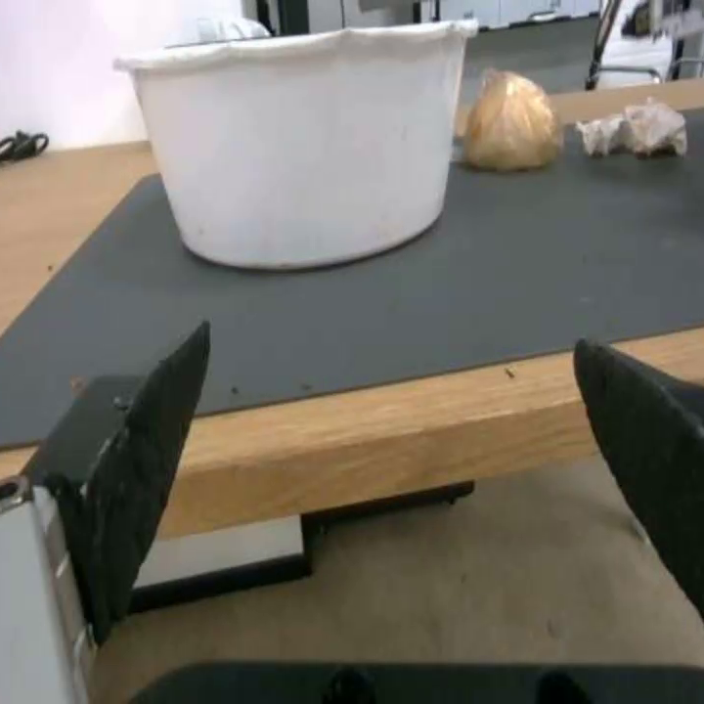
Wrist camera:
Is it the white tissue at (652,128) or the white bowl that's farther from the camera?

the white tissue

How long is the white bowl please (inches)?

7.1 inches

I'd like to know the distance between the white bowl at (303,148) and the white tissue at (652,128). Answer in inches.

13.4 inches

